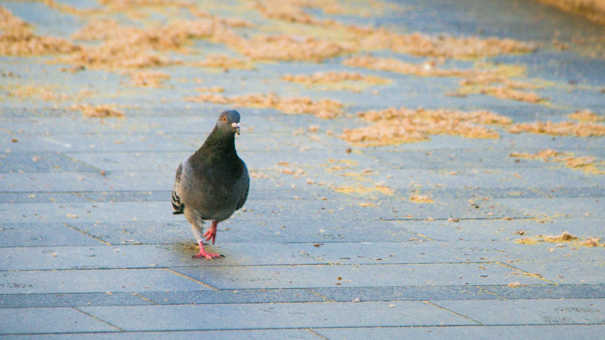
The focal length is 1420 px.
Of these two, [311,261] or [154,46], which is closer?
[311,261]

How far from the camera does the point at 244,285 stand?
7.68m

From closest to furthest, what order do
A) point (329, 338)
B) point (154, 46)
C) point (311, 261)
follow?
point (329, 338), point (311, 261), point (154, 46)

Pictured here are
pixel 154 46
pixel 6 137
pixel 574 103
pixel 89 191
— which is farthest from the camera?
pixel 154 46

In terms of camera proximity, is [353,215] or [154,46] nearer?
[353,215]

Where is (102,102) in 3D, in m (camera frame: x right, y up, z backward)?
(-2.05, 0.69, -14.55)

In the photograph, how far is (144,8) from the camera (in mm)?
22739

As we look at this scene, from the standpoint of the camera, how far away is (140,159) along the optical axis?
38.2 feet

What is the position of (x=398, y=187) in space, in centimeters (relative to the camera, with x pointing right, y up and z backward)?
(74, -14, -1080)

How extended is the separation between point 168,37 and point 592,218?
10619 millimetres

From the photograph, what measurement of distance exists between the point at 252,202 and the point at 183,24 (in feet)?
35.8

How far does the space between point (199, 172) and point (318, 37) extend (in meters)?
12.8

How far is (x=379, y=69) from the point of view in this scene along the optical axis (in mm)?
18048

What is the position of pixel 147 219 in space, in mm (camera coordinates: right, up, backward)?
(-1022, -326, -9362)

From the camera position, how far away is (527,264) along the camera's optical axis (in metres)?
8.30

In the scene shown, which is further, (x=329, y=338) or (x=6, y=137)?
(x=6, y=137)

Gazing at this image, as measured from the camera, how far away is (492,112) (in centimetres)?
1476

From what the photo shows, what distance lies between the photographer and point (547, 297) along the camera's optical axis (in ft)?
24.7

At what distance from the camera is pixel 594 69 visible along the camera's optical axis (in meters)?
18.4

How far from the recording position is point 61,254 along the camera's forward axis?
323 inches

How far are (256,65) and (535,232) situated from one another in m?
9.11

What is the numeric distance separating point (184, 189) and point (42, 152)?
3.83m

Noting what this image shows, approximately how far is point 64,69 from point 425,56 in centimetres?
526
